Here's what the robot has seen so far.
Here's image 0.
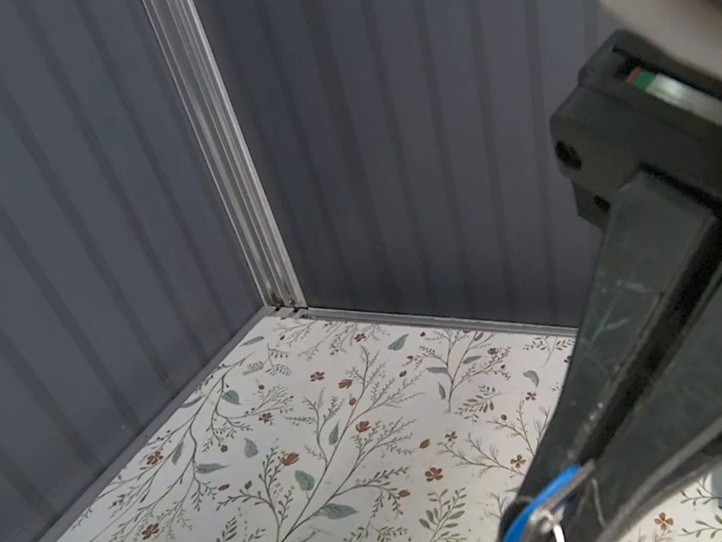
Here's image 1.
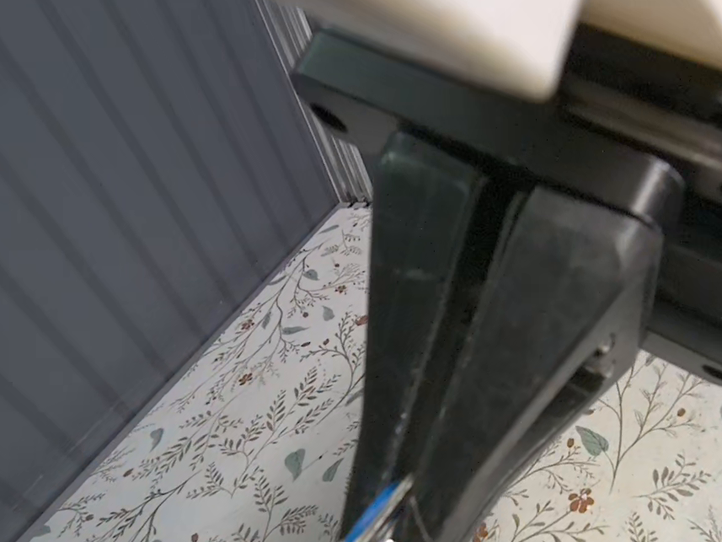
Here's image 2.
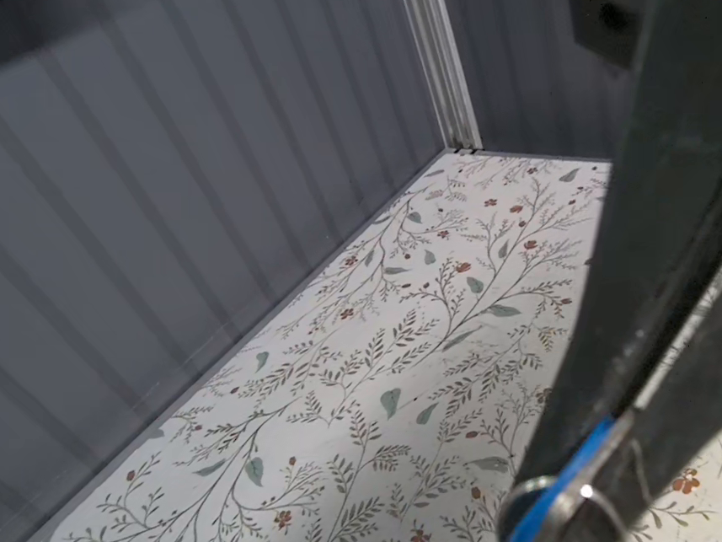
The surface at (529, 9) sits 28 inches from the camera.
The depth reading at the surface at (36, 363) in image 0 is 24 inches.
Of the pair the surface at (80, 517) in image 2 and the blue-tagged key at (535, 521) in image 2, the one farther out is the surface at (80, 517) in image 2.
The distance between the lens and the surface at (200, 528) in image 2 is 18 inches.
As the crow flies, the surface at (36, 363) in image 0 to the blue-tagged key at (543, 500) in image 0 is 24 inches.
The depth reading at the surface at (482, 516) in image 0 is 18 inches.
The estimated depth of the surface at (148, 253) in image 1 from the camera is 27 inches.
